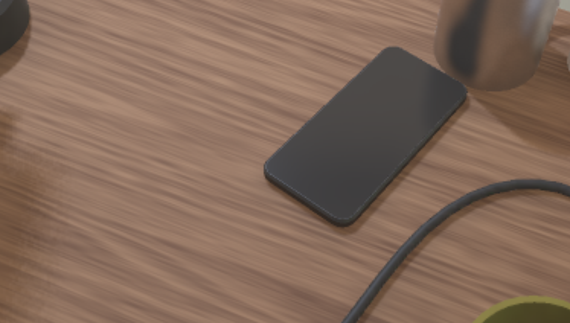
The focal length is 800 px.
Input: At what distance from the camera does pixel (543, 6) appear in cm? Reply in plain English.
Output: That's 48.5 cm.
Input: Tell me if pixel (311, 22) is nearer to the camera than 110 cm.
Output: Yes.
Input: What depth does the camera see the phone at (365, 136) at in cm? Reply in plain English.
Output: Close to 51.1 cm.
